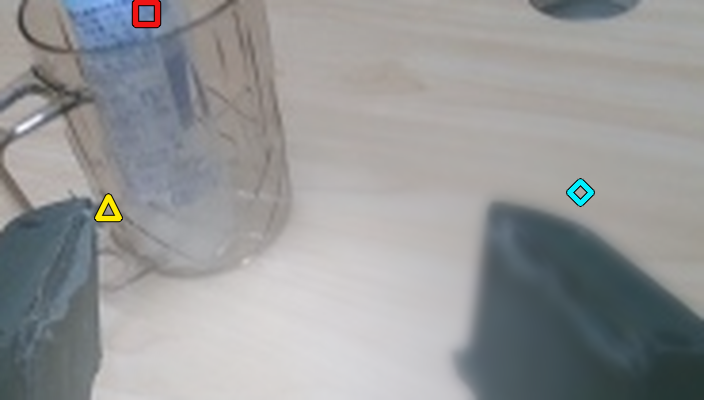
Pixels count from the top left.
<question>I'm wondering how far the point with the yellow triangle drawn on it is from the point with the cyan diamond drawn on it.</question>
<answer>~0.167 metres</answer>
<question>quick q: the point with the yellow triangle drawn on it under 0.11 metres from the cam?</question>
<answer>No</answer>
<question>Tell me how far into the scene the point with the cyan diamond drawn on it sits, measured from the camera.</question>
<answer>It's 0.310 metres away.</answer>
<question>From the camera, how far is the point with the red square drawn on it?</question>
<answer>Looks like 0.233 metres.</answer>
